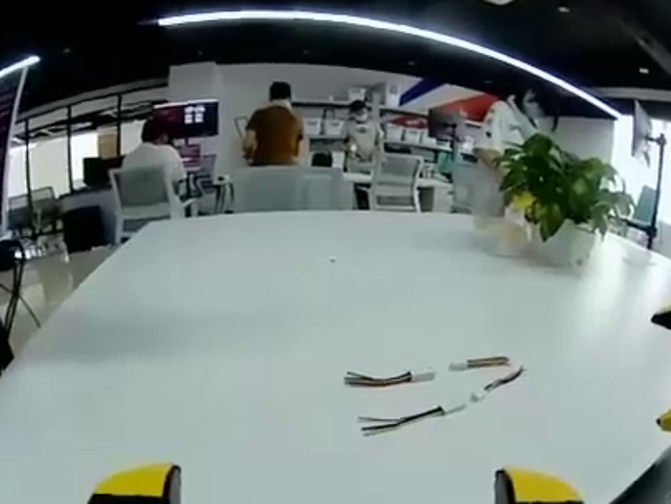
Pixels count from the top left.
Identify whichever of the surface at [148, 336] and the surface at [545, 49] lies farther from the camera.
surface at [545, 49]
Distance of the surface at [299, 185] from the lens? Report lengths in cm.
138.6
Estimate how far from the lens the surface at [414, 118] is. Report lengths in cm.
560.7
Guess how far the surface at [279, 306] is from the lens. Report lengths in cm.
48.7
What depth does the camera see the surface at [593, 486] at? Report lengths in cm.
17.5
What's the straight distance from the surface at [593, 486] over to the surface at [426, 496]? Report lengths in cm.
14.8
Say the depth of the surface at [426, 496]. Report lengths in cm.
19.3
